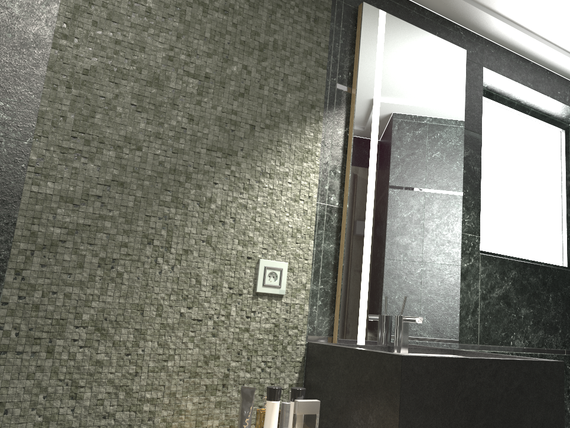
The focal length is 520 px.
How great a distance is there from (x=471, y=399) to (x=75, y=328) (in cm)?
130

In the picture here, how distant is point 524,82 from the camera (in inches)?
116

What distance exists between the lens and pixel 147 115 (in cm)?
195

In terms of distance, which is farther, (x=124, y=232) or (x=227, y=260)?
(x=227, y=260)

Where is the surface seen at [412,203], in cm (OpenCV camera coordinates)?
(60, -5, 238)

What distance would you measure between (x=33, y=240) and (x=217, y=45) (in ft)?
3.23

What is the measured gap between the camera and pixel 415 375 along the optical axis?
1.56 meters

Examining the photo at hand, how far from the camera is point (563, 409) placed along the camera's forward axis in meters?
1.83

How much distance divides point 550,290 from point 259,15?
2.15 meters

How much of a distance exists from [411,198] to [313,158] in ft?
1.71

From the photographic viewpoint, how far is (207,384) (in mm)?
1907

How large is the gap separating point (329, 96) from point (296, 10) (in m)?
0.40

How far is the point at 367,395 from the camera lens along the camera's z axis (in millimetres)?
1674

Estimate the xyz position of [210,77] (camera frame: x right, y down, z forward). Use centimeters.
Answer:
(-29, -53, 208)

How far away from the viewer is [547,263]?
309 centimetres

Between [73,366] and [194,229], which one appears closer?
[73,366]

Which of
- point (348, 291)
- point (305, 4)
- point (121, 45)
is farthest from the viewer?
point (305, 4)

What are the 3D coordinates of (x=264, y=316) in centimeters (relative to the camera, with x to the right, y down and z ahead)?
(-8, 40, 203)

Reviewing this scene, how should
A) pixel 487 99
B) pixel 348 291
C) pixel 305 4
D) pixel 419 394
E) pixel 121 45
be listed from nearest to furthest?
pixel 419 394 → pixel 121 45 → pixel 348 291 → pixel 305 4 → pixel 487 99

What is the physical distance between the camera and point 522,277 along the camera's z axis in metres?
2.71

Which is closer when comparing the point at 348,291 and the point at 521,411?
the point at 521,411

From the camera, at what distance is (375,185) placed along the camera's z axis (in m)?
2.30

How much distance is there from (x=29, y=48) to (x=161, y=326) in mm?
1014
